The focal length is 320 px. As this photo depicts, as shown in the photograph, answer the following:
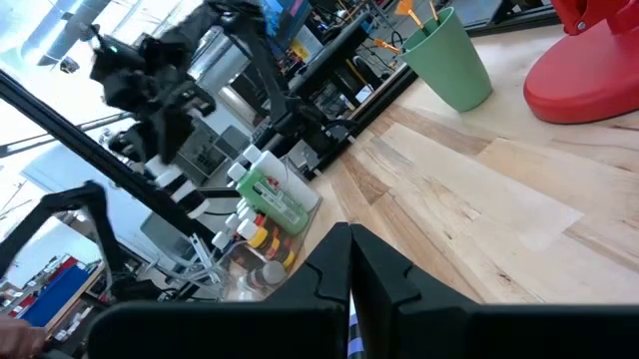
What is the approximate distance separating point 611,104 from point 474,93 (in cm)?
17.9

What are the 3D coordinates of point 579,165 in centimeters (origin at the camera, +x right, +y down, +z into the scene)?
(21.6, -1.4, 26.9)

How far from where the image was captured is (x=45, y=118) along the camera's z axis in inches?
27.21

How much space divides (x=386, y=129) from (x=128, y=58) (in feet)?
1.492

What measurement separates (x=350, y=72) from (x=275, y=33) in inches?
13.21

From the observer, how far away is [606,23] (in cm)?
32.7

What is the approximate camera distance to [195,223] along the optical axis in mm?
791

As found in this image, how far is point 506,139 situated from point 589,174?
0.111 metres

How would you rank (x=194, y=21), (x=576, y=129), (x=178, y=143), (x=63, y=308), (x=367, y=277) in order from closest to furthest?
1. (x=367, y=277)
2. (x=576, y=129)
3. (x=178, y=143)
4. (x=194, y=21)
5. (x=63, y=308)

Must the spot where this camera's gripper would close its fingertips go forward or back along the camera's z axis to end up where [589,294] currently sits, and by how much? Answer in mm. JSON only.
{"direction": "forward", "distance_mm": 92}

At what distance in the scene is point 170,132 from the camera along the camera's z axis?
457 millimetres

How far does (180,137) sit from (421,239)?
0.356 metres

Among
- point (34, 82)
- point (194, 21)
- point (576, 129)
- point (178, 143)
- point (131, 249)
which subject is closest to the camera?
point (576, 129)

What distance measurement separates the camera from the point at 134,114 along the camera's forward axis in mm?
489

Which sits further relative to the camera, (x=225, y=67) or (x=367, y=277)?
(x=225, y=67)

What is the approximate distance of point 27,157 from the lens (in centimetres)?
320.0

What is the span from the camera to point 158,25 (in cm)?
427.8

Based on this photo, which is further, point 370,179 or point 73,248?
point 73,248

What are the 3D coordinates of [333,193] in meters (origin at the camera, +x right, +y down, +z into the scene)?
(0.024, 0.022, 0.606)

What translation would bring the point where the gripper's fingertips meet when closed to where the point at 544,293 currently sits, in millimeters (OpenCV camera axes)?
(143, 58, 112)

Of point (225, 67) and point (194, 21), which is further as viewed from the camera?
point (225, 67)

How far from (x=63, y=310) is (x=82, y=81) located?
2906 millimetres

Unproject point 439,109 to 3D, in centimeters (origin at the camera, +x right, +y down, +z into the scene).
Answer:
(19.4, -11.9, 53.0)

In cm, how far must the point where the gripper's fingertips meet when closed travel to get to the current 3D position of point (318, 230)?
44.3

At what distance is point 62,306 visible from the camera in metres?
2.640

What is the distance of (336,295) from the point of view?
0.061 meters

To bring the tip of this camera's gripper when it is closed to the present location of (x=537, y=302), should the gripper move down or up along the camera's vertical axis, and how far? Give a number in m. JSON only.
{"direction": "down", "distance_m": 0.064}
